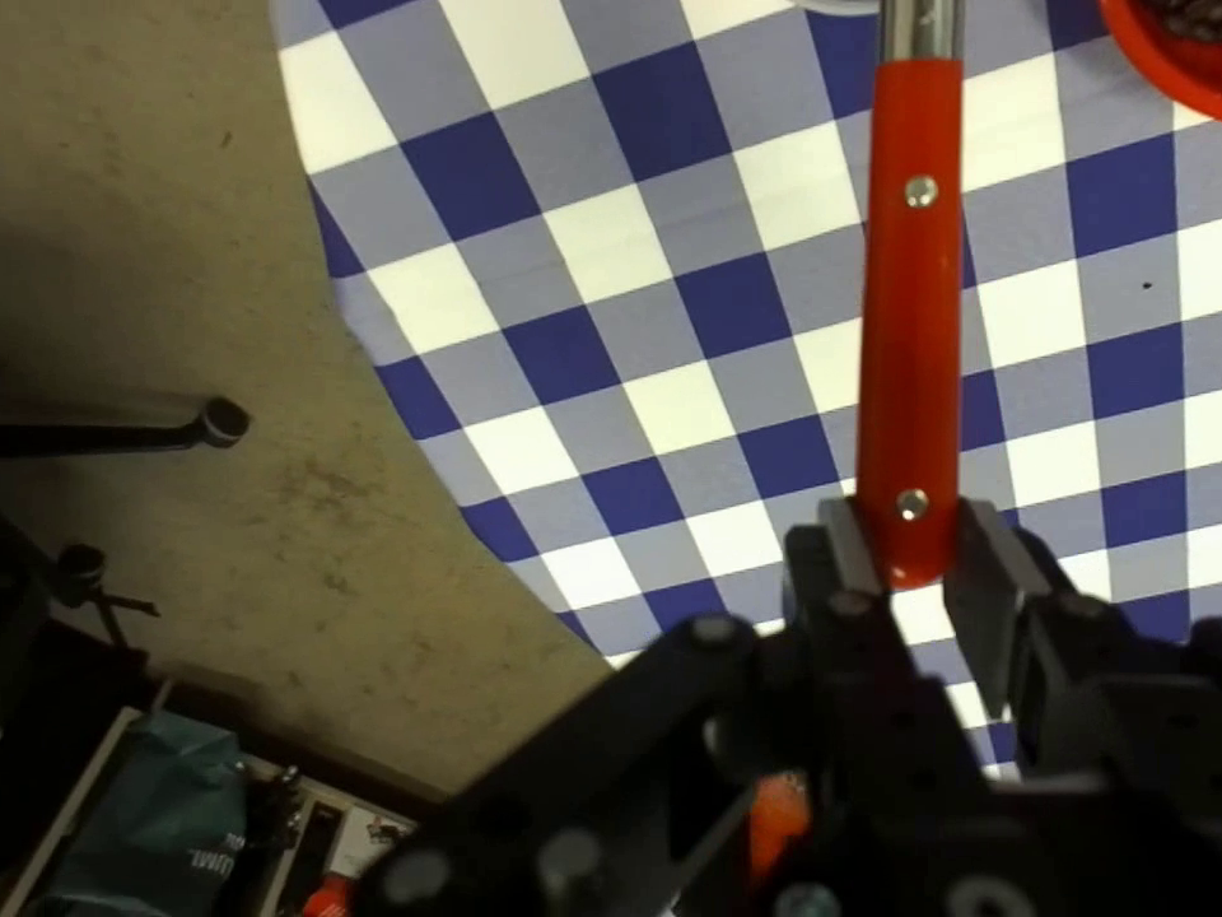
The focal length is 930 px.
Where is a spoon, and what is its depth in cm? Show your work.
Location: (913, 292)
Opposite edges: (863, 292), (960, 295)
Apparent span = sqrt((960 - 863)^2 + (295 - 292)^2) = 97 px
True span ≈ 1.5 cm
Depth = focal length * true span / apparent span = 930 * 1.5 / 97 = 14.4 cm
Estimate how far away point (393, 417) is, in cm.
138.3
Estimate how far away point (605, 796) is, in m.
0.093
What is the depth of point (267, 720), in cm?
182.5
